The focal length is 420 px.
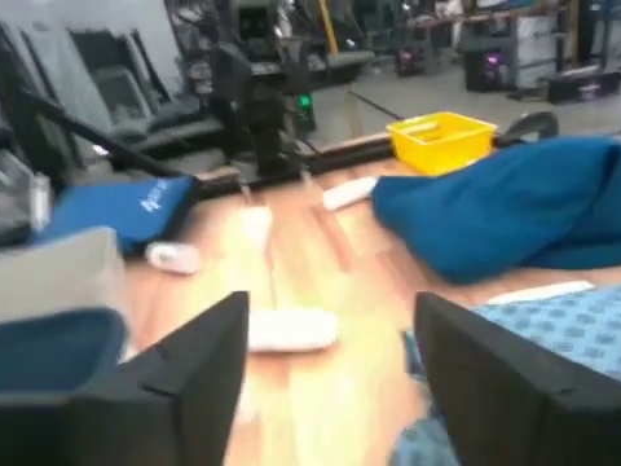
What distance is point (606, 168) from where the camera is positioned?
344 mm

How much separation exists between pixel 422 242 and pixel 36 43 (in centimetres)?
524.2

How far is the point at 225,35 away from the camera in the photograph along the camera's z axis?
1.747ft

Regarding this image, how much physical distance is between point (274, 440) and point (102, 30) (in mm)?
5039

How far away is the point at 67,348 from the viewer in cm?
18.7

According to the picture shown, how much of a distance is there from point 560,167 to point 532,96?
4349mm

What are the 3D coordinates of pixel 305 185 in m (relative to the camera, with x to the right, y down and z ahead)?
(-0.008, -0.078, 0.696)

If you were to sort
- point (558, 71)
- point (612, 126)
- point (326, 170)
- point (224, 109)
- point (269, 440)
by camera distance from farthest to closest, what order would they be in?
point (558, 71) → point (612, 126) → point (224, 109) → point (326, 170) → point (269, 440)

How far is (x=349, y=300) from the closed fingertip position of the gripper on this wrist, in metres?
0.285

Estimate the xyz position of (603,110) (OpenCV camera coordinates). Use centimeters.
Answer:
(232.5, -97.1, 336.1)

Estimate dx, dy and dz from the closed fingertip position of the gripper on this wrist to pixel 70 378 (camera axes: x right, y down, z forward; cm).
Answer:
(-11.8, 4.8, 7.8)

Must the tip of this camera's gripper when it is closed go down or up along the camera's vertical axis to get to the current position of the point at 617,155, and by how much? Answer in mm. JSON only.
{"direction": "up", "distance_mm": 81}

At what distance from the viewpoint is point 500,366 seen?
71mm

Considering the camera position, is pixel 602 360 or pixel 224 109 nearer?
pixel 602 360

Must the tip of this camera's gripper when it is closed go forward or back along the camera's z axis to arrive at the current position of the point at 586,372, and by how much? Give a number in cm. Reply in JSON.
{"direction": "back", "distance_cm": 4.3}

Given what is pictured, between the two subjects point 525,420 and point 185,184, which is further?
point 185,184

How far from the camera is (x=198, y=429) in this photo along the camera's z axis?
66mm

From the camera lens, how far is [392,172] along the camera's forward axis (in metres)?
0.675

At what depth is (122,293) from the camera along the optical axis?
15.36 inches

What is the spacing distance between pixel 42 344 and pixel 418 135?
63.8 cm

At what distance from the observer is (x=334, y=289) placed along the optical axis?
0.411m

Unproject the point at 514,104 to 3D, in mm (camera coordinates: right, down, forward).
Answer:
(1931, -1221, 4007)

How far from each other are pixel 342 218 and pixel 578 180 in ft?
0.897

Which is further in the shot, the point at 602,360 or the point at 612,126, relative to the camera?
the point at 612,126

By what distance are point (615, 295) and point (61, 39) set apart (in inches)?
208.62

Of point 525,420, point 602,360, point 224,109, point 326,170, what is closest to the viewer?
point 525,420

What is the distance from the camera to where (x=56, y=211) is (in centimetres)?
60.7
